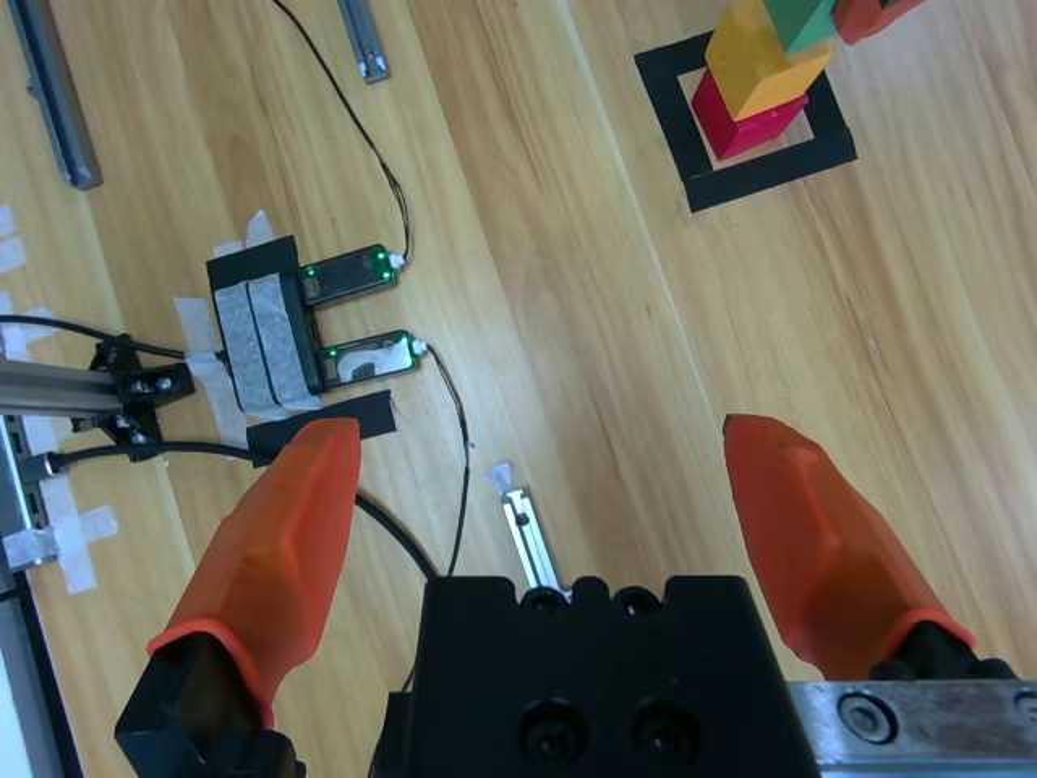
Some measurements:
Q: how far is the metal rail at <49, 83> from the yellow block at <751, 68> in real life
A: 0.403m.
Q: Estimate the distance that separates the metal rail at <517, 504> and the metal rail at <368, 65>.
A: 0.271m.
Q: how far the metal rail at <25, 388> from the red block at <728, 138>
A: 0.375m.
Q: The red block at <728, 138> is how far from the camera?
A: 0.352m.
